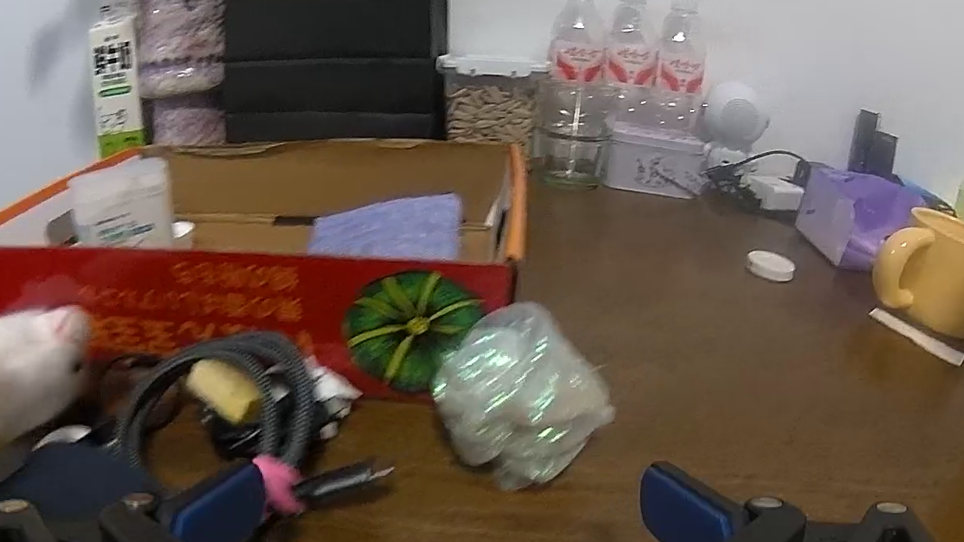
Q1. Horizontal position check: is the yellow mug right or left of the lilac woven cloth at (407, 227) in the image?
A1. right

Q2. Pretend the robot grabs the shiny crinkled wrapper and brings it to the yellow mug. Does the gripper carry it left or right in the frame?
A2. right

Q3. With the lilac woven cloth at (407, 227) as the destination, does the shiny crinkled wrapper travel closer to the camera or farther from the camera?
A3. farther

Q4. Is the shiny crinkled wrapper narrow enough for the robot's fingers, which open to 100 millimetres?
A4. yep

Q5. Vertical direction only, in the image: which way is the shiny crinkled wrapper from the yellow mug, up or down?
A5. down

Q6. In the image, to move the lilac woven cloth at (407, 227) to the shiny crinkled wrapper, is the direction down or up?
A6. down

